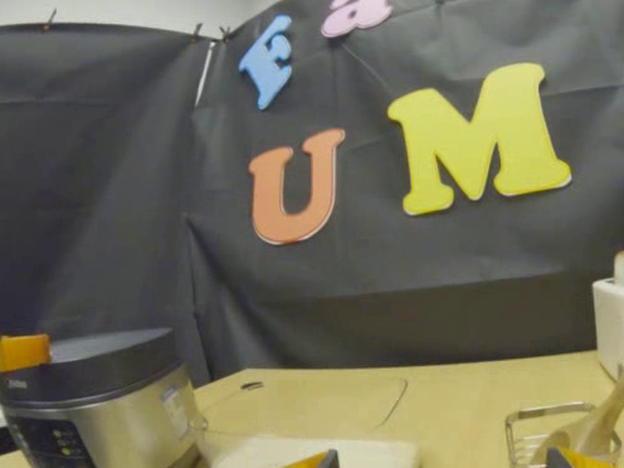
**what's the real distance the point at (376,88) to the rice cooker near (101,419)
A) 97.4 centimeters
B) 178.1 centimeters**
A) 97.4 centimeters

**From this vantage point, how far off is the point at (193,116)?
A) 154.0 centimeters
B) 40.2 centimeters
C) 78.7 centimeters**
A) 154.0 centimeters

**How far off is the rice cooker near (101,419) from whoever took this picture?
A) 69.5 centimeters
B) 32.2 centimeters**
B) 32.2 centimeters

**Give an estimate of the distance between the point at (151,311) and the point at (193,116).
A) 39.5 centimeters
B) 82.8 centimeters
C) 18.9 centimeters
D) 9.0 centimeters**
B) 82.8 centimeters

**How far is the point at (295,296) from where the picture was taken?
A) 197.5 centimeters
B) 105.9 centimeters**
B) 105.9 centimeters

**How much distance separates the camera from the point at (430,178)?
A) 181.3 centimeters
B) 40.5 centimeters
C) 85.6 centimeters
D) 19.1 centimeters**
C) 85.6 centimeters

**Answer this for the image: the point at (376,88) closer to the camera than the point at (214,287)?
A) Yes
B) No**
A) Yes

**please estimate depth for the point at (151,311)
A) 126.9 centimeters
B) 199.2 centimeters**
A) 126.9 centimeters

